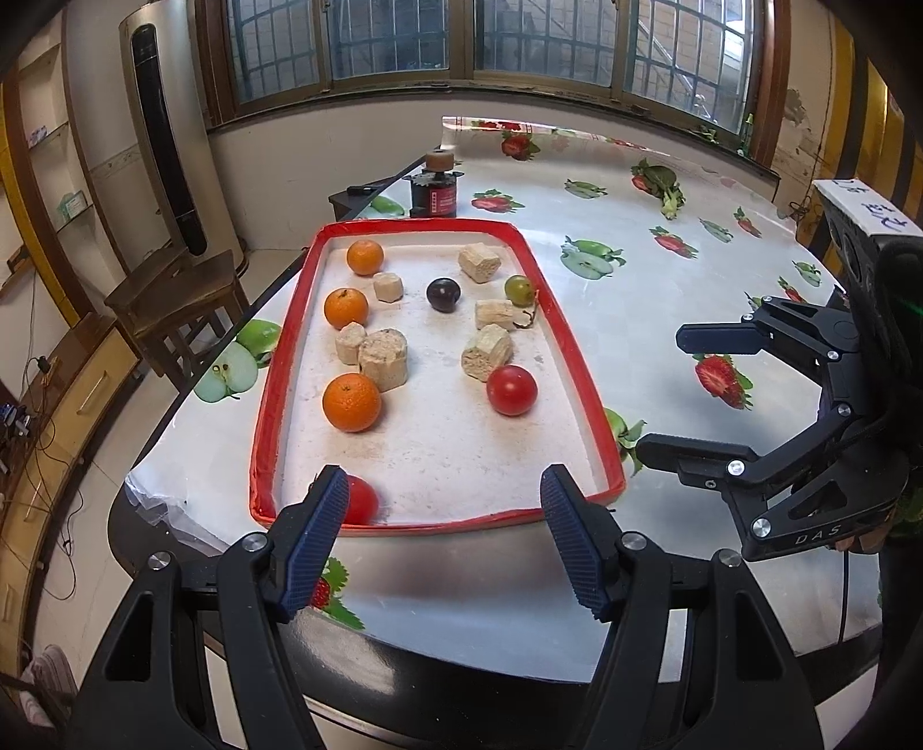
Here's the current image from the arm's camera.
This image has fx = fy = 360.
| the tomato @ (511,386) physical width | 3 cm. |
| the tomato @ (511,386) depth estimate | 21 cm. |
